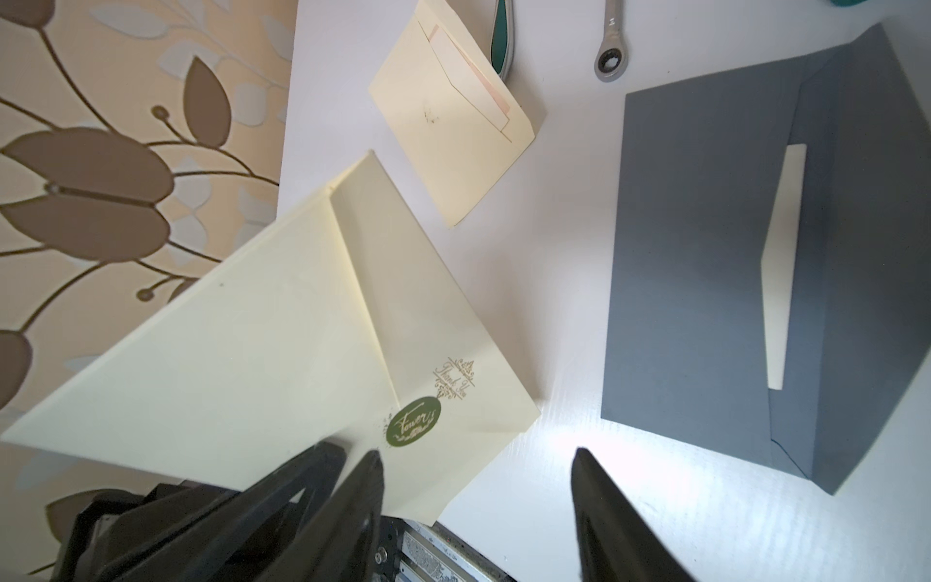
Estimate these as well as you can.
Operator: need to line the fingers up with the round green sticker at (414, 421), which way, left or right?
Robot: I'm going with left.
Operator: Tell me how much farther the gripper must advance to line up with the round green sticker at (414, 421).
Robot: About 0.060 meters, forward only.
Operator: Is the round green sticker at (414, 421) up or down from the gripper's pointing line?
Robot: Move the gripper down.
